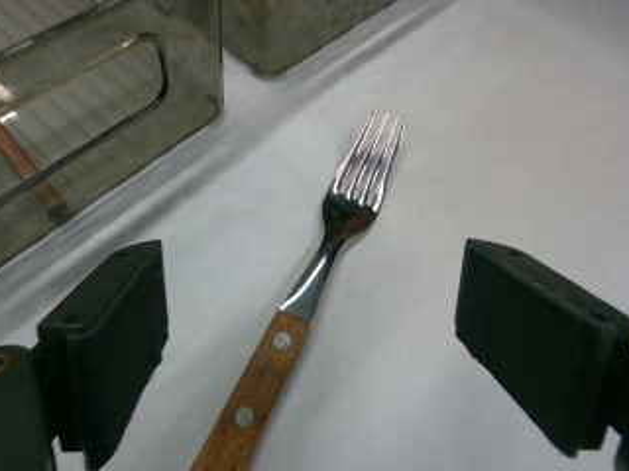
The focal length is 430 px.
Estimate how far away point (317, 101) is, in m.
0.219
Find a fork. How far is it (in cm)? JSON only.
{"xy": [352, 201], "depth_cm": 18.8}
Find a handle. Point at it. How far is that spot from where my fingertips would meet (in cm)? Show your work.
Where the fingertips would meet: pixel (315, 264), depth ≈ 11.4 cm
Handle: pixel (228, 448), depth ≈ 13.1 cm
Ahead = object depth − fingertip depth = 13.1 − 11.4 = 1.7 cm
Right of the fingertips ≈ -2.5 cm
Down from the fingertips ≈ 5.8 cm
Total distance = √(ahead² + right² + down²) = √(1.7² + (-2.5)² + 5.8²) = 6.5 cm
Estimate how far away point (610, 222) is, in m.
0.194
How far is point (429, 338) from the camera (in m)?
0.161
